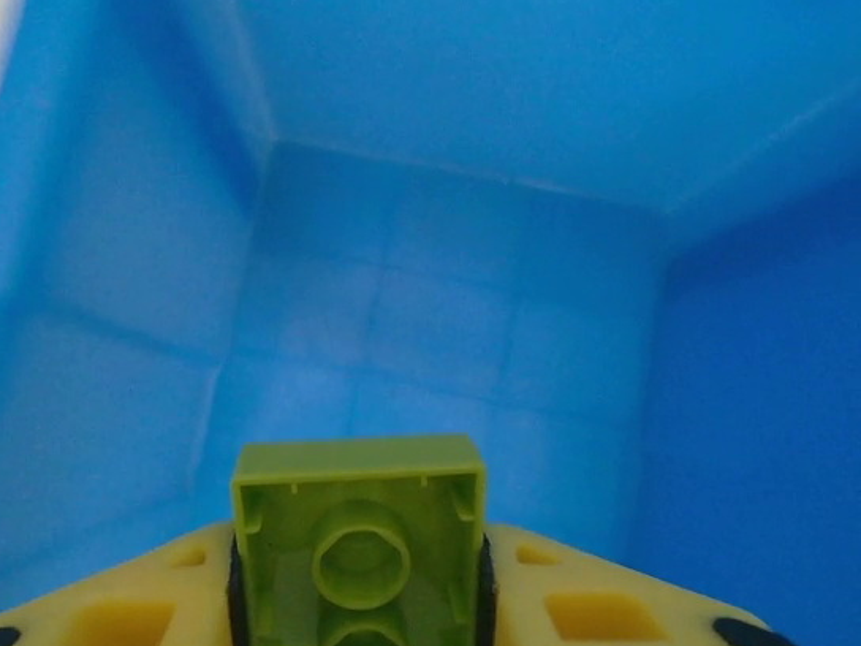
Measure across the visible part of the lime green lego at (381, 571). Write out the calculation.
Actual size: about 3.0 cm
Edge pixels: (244, 571), (477, 571)
Size in pixels = 477 - 244 = 233 px
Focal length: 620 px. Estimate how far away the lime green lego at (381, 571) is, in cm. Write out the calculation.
Distance from the camera = focal length * actual size / size in pixels = 620 * 3.0 / 233 = 8.0 cm
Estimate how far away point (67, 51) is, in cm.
8.5
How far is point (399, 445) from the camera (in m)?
0.084
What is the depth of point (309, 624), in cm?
8.2
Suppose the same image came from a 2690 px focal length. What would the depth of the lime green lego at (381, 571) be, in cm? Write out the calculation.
Distance from the camera = focal length * actual size / size in pixels = 2690 * 3.0 / 233 = 34.6 cm
